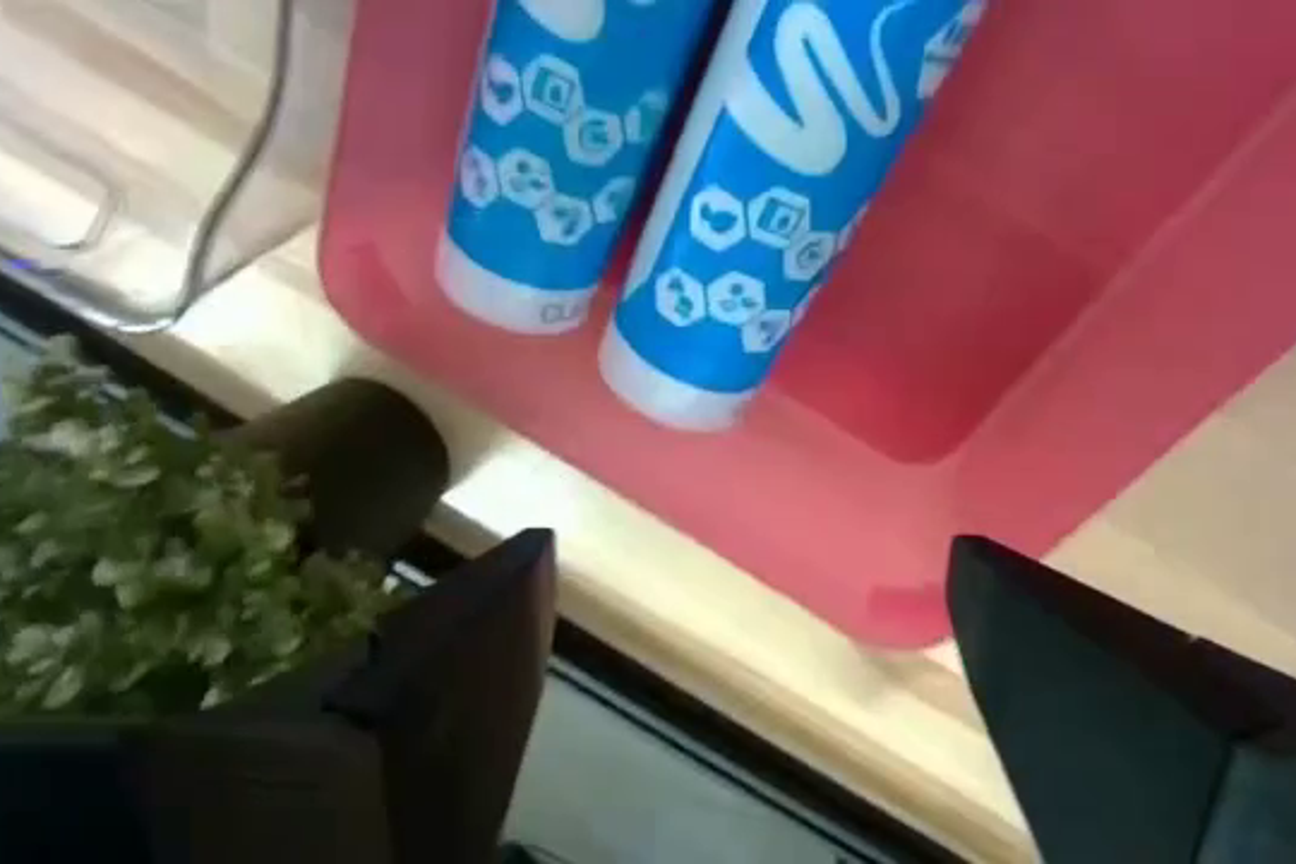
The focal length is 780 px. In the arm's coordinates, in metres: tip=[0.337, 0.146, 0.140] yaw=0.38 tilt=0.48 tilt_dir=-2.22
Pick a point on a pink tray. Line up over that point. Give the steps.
Pink tray: at (1182, 164)
Going straight down, the gripper lands at: (940, 253)
Gap right in the picture ~ 0.052 m
Gap up in the picture ~ 0.028 m
Picture right, in the arm's axes = (cos(yaw), sin(yaw)) = (cos(0.38), sin(0.38)) = (0.929, 0.371)
Picture up, in the arm's axes = (-sin(yaw), cos(yaw)) = (-0.371, 0.929)
Move = gap right * picture right + gap up * picture up = 0.052 * (0.929, 0.371) + 0.028 * (-0.371, 0.929) = (0.038, 0.045) m
Target = tip + move = (0.337, 0.146) + (0.038, 0.045) = (0.375, 0.191) m
Distance to move = sqrt(0.038**2 + 0.045**2) = 0.059 m
Lined up before moving (within 0.02 m)? 0.059 >= 0.02, so no
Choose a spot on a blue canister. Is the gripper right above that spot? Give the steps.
Blue canister: at (829, 68)
Going straight down, the gripper lands at: (940, 253)
Gap right in the picture ~ -0.016 m
Gap up in the picture ~ 0.055 m
Picture right, in the arm's axes = (cos(yaw), sin(yaw)) = (cos(0.38), sin(0.38)) = (0.929, 0.371)
Picture up, in the arm's axes = (-sin(yaw), cos(yaw)) = (-0.371, 0.929)
Move = gap right * picture right + gap up * picture up = -0.016 * (0.929, 0.371) + 0.055 * (-0.371, 0.929) = (-0.035, 0.045) m
Target = tip + move = (0.337, 0.146) + (-0.035, 0.045) = (0.302, 0.191) m
Distance to move = sqrt((-0.035)**2 + 0.045**2) = 0.057 m
Lined up (within 0.02 m)? 0.057 >= 0.02, so no
